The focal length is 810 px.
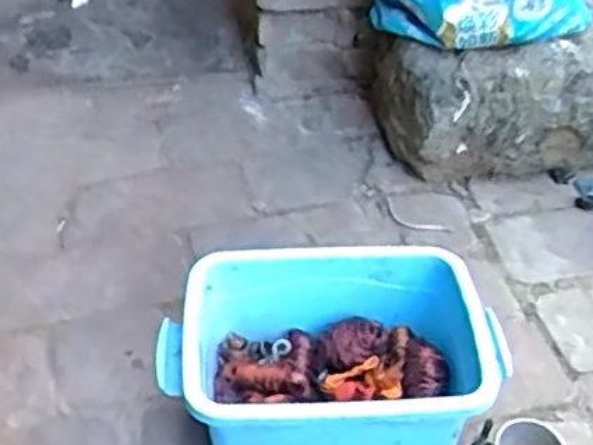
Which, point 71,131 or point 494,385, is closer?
point 494,385

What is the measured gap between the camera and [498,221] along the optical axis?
39.92 inches

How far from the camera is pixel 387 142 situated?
1085mm

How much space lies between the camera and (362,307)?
0.813 m

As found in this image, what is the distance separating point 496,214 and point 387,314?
286 mm

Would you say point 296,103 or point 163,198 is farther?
point 296,103

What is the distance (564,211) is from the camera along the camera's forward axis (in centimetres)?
102.7

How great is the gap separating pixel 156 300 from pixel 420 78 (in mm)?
411

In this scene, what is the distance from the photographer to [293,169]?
1096 millimetres

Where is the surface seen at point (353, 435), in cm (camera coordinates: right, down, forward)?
(4.8, 17.8, 67.1)

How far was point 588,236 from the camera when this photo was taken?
3.270ft

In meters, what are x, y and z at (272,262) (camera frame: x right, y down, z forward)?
(-0.023, 0.039, 0.781)

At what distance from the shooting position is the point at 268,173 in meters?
1.078

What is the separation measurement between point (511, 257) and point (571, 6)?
11.98 inches

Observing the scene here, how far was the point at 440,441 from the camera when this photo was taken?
2.275 feet

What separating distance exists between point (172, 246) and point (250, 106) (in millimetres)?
282

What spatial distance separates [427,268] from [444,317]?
0.049m

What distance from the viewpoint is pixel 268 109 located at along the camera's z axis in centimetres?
118.5

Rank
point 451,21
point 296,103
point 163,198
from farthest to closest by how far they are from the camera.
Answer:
point 296,103
point 163,198
point 451,21

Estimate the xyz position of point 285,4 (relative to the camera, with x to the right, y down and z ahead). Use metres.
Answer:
(-0.015, -0.289, 1.094)

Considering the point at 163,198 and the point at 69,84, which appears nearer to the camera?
the point at 163,198

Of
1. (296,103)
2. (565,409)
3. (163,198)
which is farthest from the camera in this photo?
(296,103)

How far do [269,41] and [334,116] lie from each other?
14.1 cm
